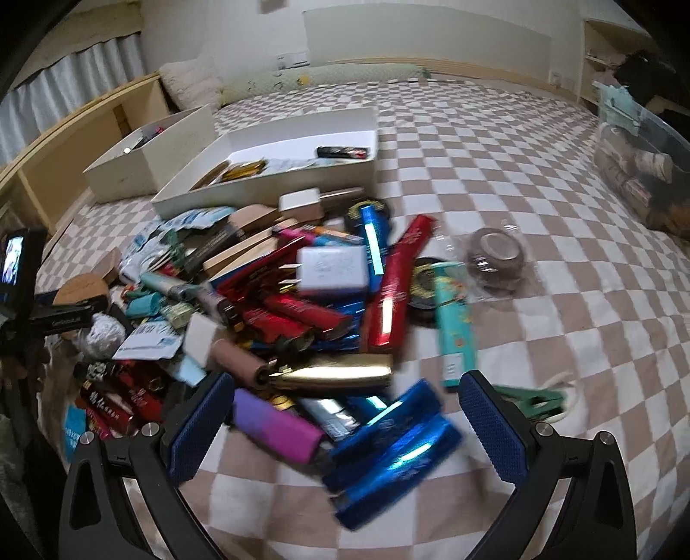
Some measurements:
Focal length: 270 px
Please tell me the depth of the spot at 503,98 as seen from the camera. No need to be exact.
62 cm
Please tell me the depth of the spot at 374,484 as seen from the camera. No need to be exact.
11 cm
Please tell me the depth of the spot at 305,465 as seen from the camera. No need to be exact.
13 cm
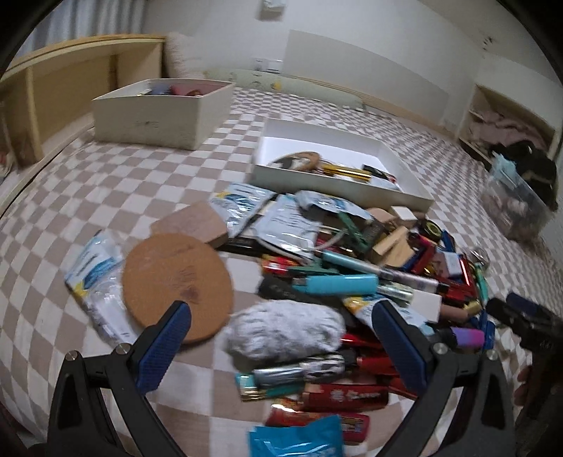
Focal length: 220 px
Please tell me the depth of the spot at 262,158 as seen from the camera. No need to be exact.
40 cm
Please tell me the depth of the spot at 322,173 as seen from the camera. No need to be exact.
33 cm
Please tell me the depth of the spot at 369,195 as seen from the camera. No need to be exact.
30 cm
